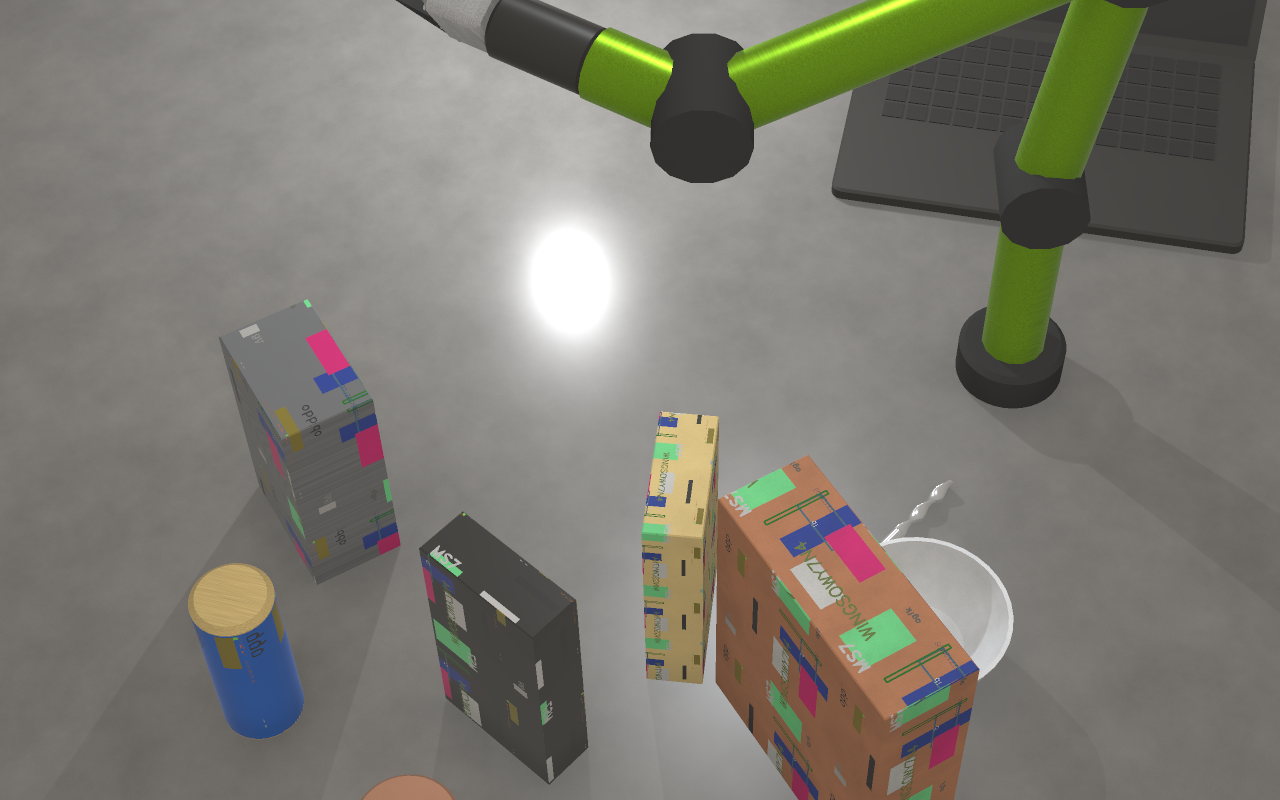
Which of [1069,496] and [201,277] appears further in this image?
[201,277]

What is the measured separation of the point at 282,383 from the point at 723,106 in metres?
0.358

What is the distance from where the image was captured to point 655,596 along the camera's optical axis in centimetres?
133.9

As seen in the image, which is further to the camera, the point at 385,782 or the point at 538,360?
the point at 538,360

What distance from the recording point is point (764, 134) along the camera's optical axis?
1734mm

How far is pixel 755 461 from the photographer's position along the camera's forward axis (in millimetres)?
1529

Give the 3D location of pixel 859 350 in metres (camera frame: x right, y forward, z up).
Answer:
(0.163, 1.591, 0.037)

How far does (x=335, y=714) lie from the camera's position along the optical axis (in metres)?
1.408

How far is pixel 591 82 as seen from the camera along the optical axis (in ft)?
4.061

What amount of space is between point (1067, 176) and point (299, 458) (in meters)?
0.526

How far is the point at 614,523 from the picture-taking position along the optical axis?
4.916 feet

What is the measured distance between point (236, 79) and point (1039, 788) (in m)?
0.890

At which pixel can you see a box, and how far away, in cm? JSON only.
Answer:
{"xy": [312, 439], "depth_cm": 135.8}

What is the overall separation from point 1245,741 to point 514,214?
0.682 m

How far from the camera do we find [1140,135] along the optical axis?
1707mm

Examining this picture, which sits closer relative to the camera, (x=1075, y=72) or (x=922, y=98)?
(x=1075, y=72)

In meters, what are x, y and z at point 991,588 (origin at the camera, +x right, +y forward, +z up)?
(0.233, 1.418, -0.125)

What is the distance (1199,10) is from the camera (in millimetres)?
1755
